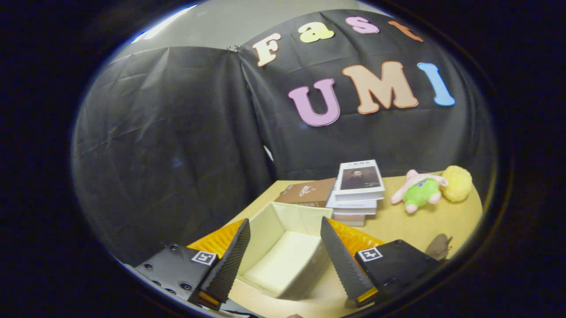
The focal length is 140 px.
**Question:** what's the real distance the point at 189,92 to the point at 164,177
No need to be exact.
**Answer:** approx. 22 inches

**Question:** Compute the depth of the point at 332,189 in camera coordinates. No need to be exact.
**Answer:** approx. 21 inches

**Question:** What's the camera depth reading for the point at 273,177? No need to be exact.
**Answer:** approx. 44 inches

